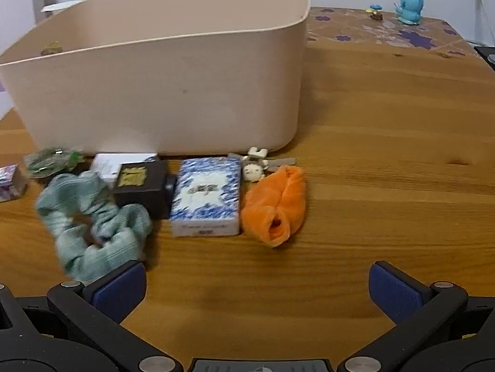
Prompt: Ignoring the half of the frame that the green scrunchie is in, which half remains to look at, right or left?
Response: right

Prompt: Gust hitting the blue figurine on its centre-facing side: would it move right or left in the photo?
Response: right

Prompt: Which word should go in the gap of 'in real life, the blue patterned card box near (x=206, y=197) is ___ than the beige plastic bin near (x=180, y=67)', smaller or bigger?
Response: smaller

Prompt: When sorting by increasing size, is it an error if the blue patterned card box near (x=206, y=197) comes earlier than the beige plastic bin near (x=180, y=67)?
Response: no

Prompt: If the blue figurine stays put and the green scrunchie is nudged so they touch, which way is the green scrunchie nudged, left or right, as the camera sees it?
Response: right

